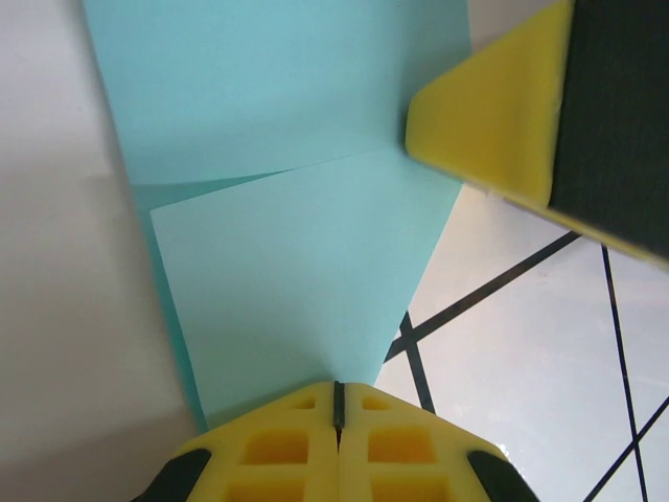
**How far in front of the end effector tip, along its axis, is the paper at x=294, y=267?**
1.0 centimetres or so.

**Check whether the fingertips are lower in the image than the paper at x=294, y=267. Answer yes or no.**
Yes.

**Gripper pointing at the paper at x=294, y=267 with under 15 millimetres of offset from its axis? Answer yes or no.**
no

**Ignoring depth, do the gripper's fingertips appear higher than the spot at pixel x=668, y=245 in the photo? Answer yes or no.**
No.

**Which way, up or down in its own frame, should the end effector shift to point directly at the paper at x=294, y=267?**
The gripper should go up.

